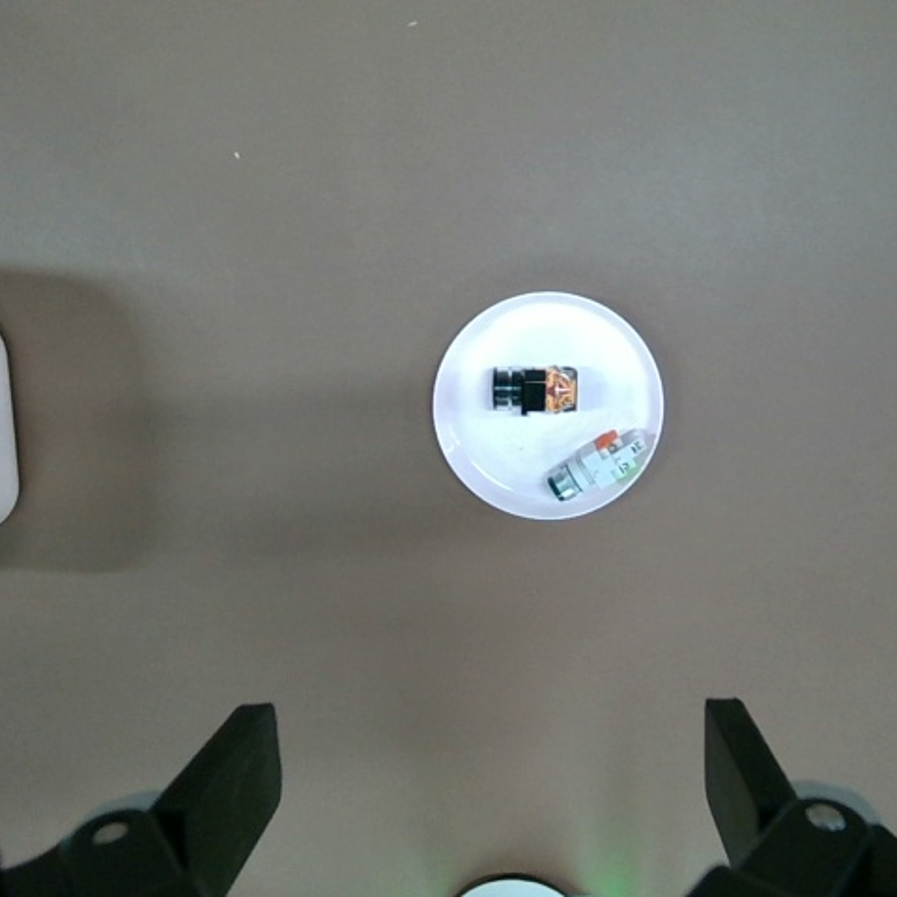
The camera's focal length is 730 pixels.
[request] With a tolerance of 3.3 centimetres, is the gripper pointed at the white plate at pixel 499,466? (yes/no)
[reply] yes
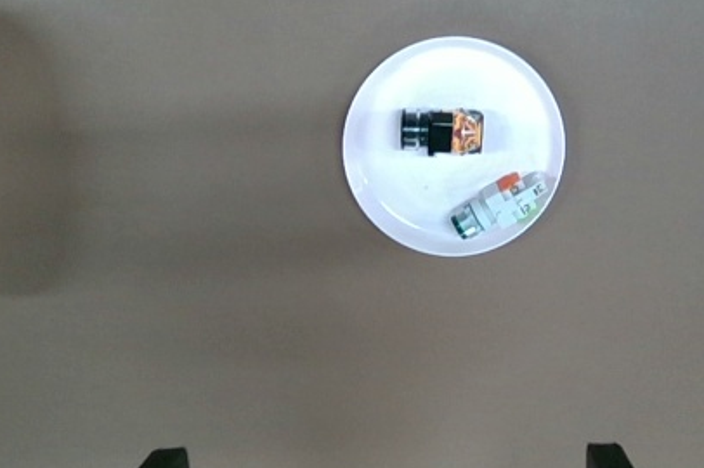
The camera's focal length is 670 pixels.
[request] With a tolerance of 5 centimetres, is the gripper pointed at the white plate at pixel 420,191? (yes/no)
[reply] yes
